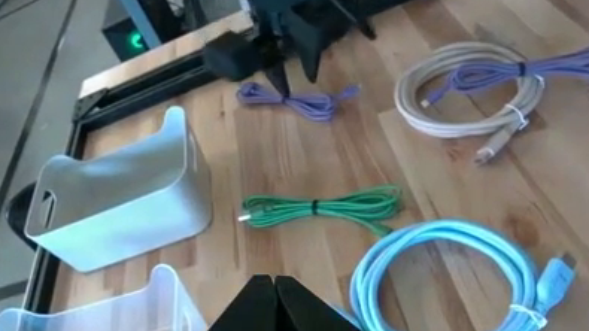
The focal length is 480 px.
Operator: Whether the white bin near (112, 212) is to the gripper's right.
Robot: no
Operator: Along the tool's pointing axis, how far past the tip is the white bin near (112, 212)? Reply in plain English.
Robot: Moving straight along its axis, the tool tip reaches the level of the white bin near (112, 212) after 35.9 cm.
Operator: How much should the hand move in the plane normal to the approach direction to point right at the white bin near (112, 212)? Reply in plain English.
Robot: Aligning the claw with the white bin near (112, 212) in the end effector's frame takes 13.2 cm to the left and 9.9 cm down.
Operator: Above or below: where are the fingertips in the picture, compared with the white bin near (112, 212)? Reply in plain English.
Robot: In the picture, the fingertips are below the white bin near (112, 212).
